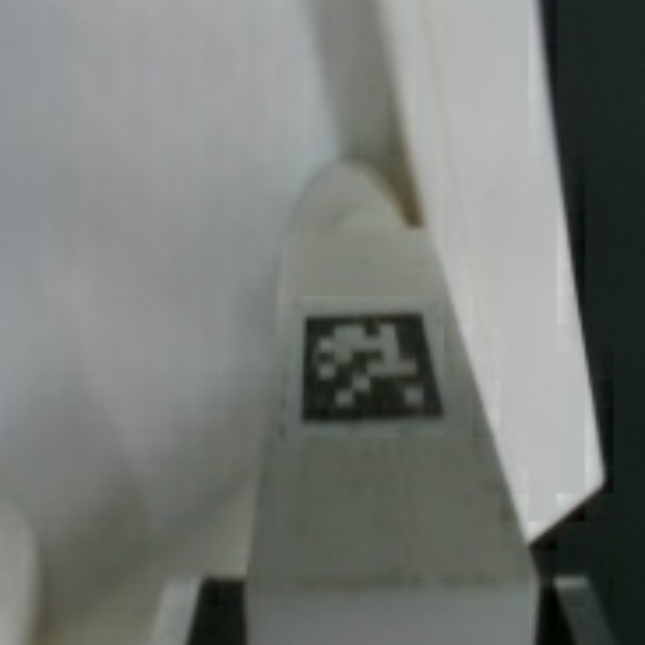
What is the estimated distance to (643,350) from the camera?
0.16 meters

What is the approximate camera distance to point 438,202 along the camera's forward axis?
117 mm

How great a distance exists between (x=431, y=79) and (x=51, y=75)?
0.294 feet

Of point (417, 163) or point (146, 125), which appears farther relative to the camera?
point (146, 125)

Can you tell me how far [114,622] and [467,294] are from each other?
0.369 ft

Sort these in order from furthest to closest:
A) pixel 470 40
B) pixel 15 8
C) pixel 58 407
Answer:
pixel 58 407, pixel 15 8, pixel 470 40

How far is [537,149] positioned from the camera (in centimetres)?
11.4

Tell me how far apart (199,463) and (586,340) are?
0.364 feet

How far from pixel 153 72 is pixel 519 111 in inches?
3.31

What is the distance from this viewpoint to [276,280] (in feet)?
0.48

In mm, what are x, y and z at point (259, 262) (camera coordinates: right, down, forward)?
(-16, -9, 145)

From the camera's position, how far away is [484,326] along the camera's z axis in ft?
0.40

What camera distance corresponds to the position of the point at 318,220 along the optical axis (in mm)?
132

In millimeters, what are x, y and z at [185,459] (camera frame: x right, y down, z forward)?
(-38, 22, 156)

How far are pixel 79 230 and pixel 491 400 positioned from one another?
0.10 m

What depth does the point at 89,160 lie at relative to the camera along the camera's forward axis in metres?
0.14

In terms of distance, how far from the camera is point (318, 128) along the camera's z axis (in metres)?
0.14

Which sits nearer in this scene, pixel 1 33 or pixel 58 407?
pixel 1 33

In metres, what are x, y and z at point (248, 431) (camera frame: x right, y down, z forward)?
(-0.020, 0.017, 0.155)

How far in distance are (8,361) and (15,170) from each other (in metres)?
0.03

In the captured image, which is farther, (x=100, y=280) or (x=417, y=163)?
(x=100, y=280)

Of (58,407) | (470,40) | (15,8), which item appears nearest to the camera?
(470,40)

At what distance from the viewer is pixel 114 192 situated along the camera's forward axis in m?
0.14
